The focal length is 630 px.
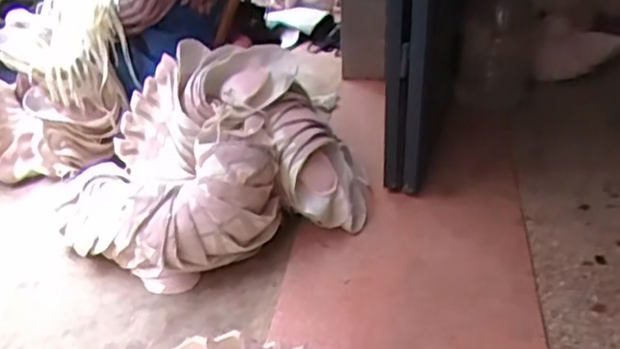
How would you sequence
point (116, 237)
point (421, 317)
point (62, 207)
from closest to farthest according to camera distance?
point (421, 317) < point (116, 237) < point (62, 207)

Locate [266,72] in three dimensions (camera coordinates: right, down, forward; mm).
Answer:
(-102, -238, 1472)

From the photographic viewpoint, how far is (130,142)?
1.41m

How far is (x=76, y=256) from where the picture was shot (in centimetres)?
144.3

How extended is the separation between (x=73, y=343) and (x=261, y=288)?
15.13 inches

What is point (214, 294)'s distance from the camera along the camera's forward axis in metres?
1.35

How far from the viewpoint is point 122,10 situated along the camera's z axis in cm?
154.5

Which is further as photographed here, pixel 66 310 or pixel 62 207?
pixel 62 207

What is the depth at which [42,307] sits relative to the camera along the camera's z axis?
4.281ft

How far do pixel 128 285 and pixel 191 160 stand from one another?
0.32 m

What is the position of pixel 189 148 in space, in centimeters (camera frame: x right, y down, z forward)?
(-26.3, -5.8, 138.2)

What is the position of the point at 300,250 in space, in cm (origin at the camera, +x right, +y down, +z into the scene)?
(-2.0, 17.1, 141.7)

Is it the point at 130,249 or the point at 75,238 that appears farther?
the point at 75,238

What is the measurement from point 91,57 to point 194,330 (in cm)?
77.3

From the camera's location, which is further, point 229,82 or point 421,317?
point 229,82

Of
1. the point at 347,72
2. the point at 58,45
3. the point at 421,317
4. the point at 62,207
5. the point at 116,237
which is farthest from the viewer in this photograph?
the point at 347,72

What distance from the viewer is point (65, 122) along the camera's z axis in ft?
5.20

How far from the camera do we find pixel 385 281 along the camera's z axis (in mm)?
1293

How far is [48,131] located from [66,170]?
16.3 cm

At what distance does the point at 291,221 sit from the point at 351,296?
305 millimetres

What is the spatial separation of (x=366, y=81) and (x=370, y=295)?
3.683ft

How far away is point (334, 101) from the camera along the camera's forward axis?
6.715ft

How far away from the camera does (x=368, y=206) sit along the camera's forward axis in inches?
60.14
